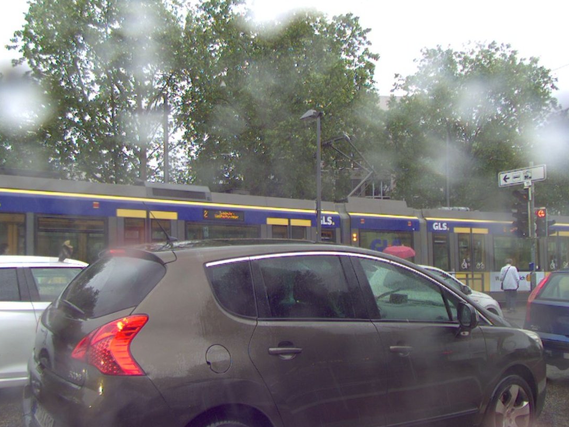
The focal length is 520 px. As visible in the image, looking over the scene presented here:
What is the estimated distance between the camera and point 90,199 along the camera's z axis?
37.3 ft

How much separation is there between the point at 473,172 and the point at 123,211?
40.2m

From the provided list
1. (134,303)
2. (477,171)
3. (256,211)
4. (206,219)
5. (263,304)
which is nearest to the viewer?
(134,303)

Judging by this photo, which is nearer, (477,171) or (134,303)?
(134,303)

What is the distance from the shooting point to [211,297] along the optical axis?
9.05 ft

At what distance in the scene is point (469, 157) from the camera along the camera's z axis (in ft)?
172

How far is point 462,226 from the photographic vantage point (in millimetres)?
18661

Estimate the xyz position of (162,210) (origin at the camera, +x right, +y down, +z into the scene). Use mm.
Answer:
(-2991, -84, 12401)

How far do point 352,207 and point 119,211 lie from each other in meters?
7.55

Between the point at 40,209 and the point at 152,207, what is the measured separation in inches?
102

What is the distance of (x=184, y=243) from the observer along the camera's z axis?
2.83m

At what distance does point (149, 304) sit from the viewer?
2.65 metres

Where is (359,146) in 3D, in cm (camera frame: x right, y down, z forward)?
(610, -534, 4510)

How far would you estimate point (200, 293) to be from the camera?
2788 mm

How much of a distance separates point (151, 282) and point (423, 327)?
2050 millimetres

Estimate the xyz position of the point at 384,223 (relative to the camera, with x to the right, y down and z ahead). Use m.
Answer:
(3.12, 0.31, 16.94)

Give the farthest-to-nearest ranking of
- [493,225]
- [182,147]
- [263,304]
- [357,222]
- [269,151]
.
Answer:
[182,147], [269,151], [493,225], [357,222], [263,304]

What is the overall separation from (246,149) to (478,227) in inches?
727

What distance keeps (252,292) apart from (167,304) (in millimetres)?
519

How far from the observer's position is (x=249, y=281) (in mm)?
2941

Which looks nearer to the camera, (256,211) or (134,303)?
(134,303)

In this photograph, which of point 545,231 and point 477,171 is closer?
point 545,231

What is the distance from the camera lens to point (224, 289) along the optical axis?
9.07 ft
